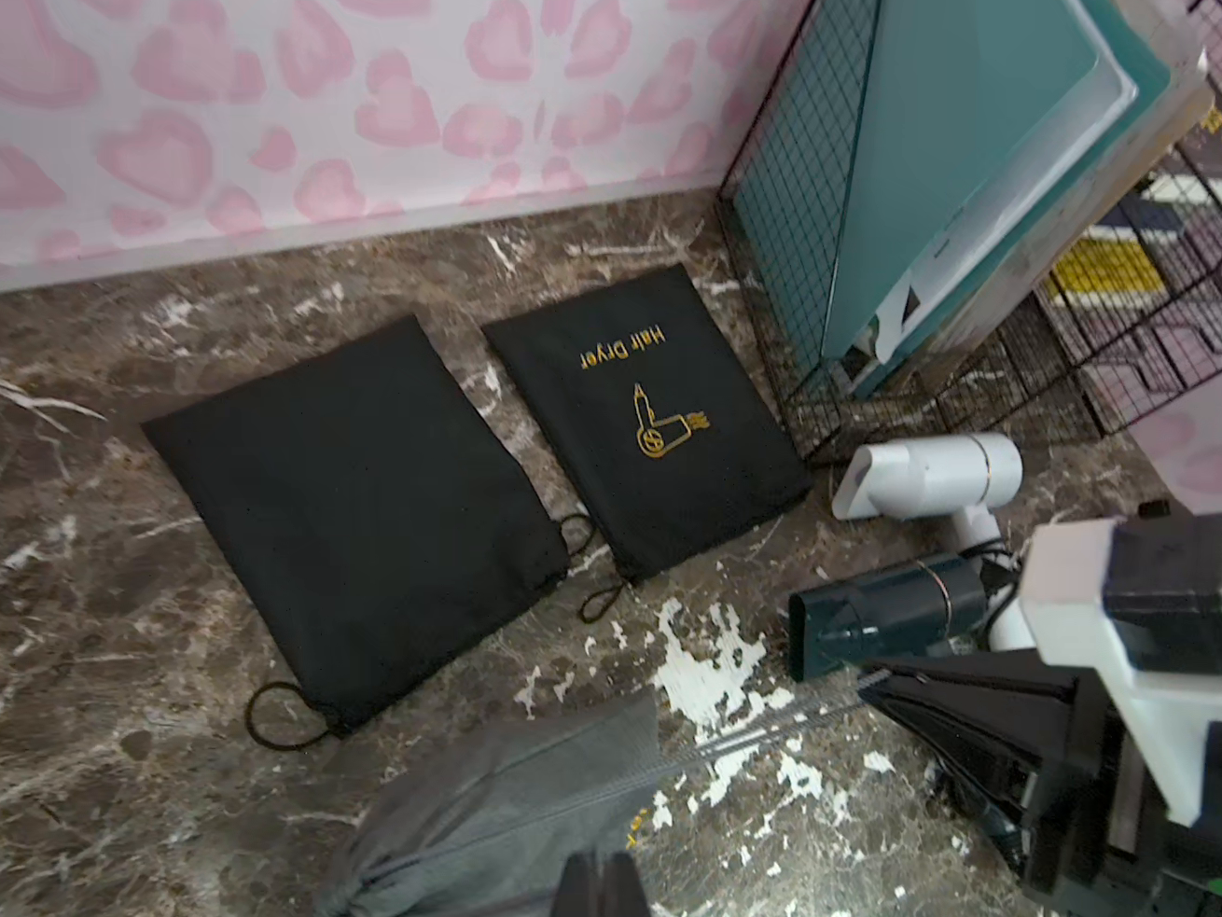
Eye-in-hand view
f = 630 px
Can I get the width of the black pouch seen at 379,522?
Just about 19.8 centimeters.

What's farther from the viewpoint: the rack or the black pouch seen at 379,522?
The more distant is the rack.

